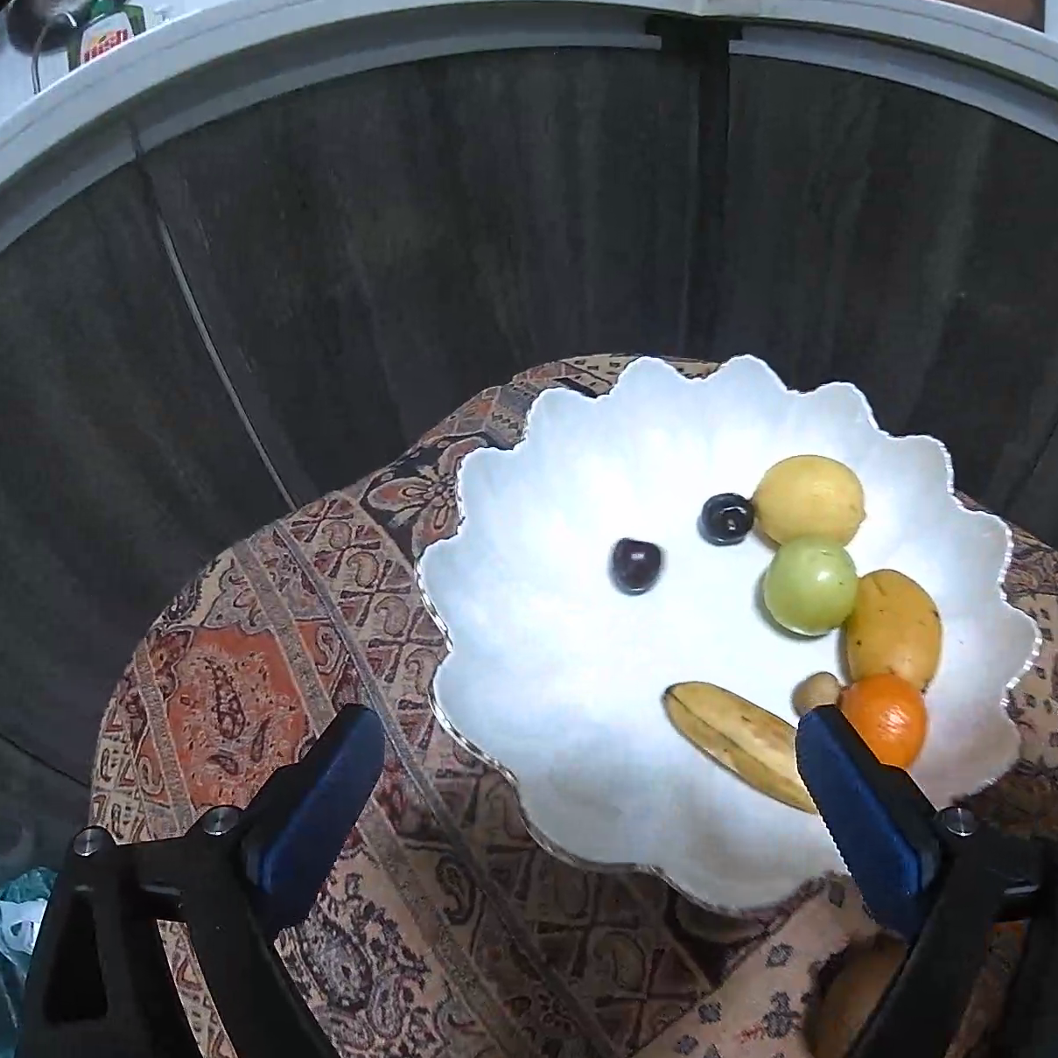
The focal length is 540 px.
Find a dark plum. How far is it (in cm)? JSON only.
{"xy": [637, 564], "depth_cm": 26.1}
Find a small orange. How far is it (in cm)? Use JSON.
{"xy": [885, 706], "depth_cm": 18.3}
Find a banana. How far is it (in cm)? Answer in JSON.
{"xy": [739, 733], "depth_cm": 20.5}
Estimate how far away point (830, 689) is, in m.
0.220
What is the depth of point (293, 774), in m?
0.079
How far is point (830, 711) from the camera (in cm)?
10.2
